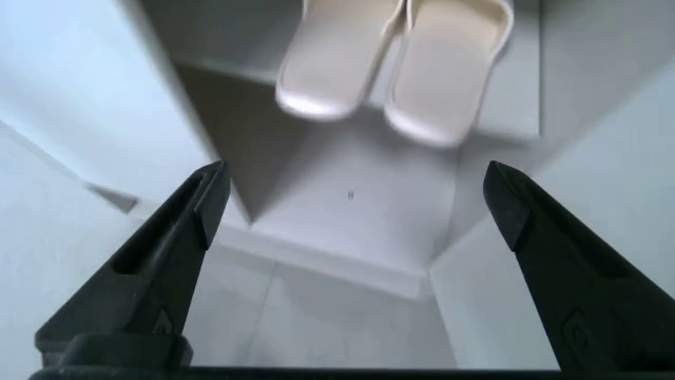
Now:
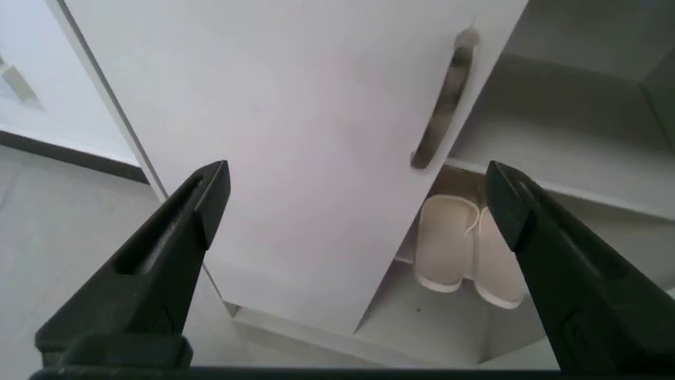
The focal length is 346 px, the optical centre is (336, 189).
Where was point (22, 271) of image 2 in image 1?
out of view
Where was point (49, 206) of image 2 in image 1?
out of view
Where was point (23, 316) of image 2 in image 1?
out of view
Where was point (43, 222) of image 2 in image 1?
out of view
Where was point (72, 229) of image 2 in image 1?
out of view
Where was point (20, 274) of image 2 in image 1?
out of view
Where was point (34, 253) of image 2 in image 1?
out of view
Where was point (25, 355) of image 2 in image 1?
out of view
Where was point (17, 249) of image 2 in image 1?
out of view
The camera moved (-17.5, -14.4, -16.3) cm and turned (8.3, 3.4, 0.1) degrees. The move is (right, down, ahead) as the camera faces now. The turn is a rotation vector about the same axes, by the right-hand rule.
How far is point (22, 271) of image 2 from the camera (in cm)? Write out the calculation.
Same point in image 1: out of view, so can't triangulate
Estimated depth: about 77.4 cm
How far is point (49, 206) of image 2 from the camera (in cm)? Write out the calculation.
Same point in image 1: out of view, so can't triangulate
Estimated depth: about 84.2 cm
